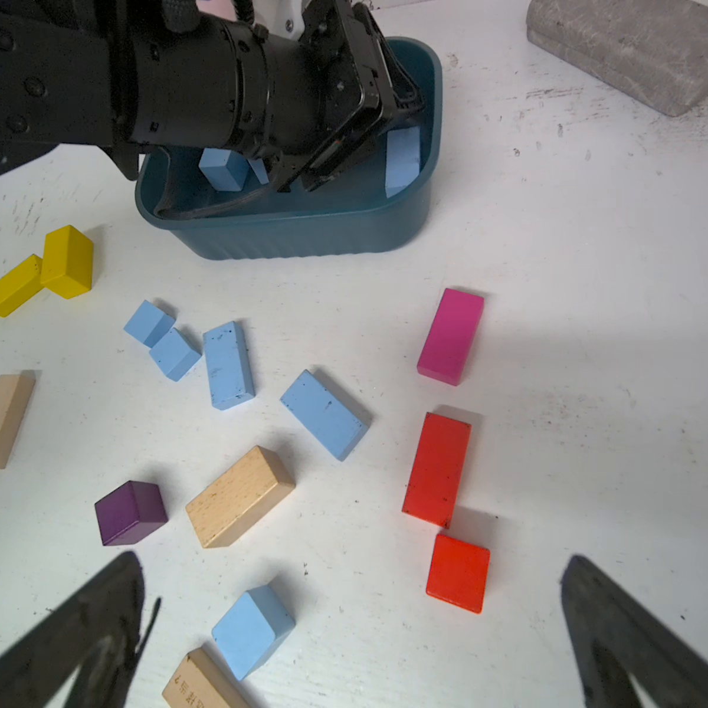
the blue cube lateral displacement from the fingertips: 5.8 centimetres to the left
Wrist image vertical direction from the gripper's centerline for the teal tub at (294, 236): Up
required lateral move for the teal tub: Left
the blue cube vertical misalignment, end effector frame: 14.4 centimetres down
